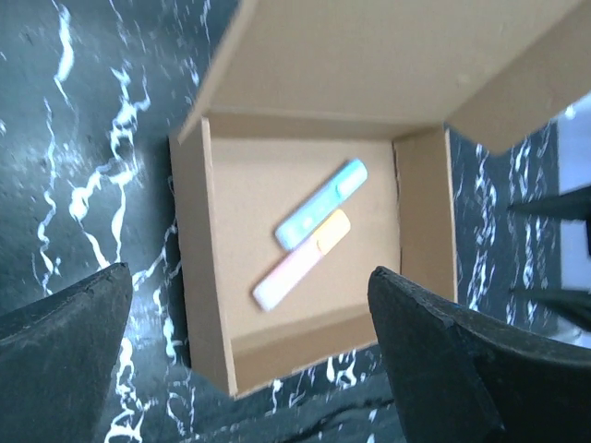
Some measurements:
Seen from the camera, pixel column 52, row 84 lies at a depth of 9.6 in.
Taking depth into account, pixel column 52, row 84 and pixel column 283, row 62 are 5.9 in apart.
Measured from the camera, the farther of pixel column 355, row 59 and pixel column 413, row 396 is pixel column 355, row 59.
